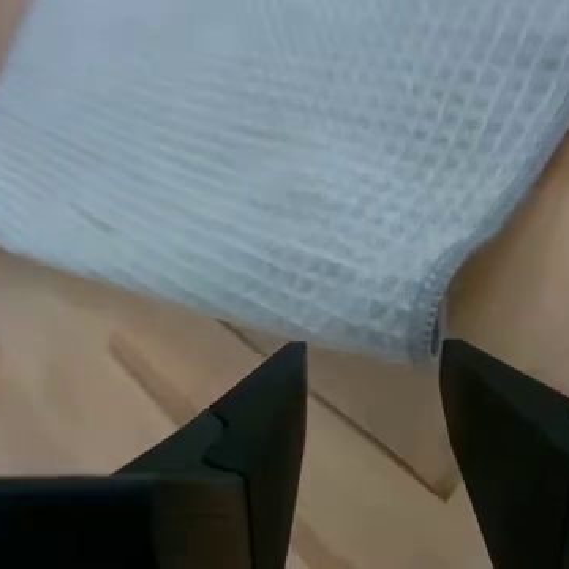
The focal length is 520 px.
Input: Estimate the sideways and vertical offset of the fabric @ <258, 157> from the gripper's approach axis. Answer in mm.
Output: It's 39 mm left and 32 mm up in the gripper's frame.
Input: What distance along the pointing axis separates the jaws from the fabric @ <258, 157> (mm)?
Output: 102 mm in the pointing direction.
